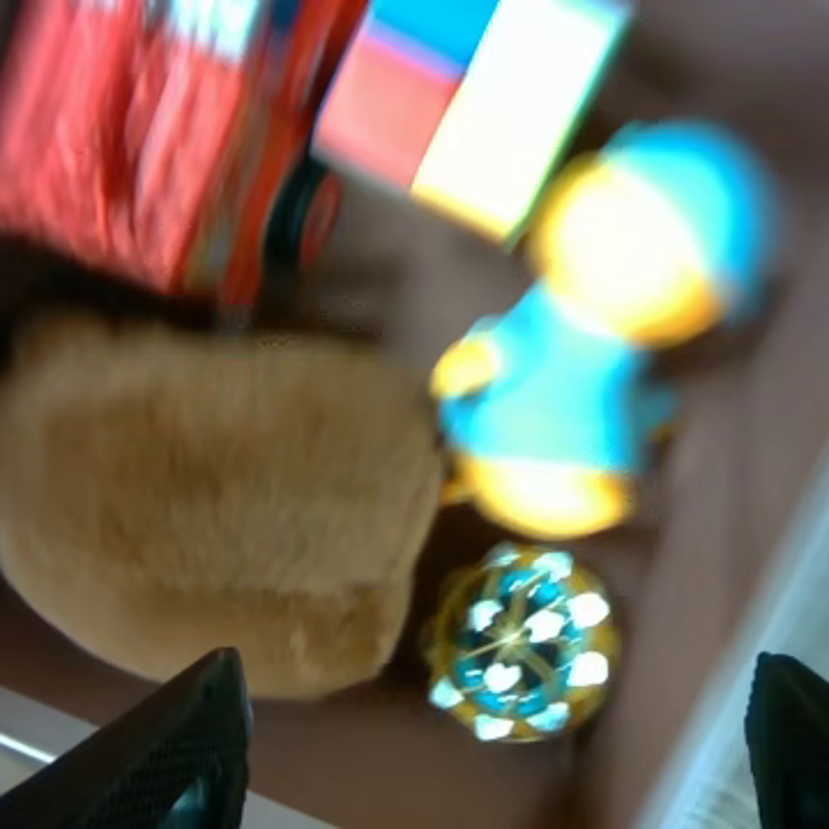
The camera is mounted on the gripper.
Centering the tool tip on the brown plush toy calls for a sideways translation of 2.3 inches to the left.
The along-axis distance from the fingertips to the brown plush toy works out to 2.4 inches.
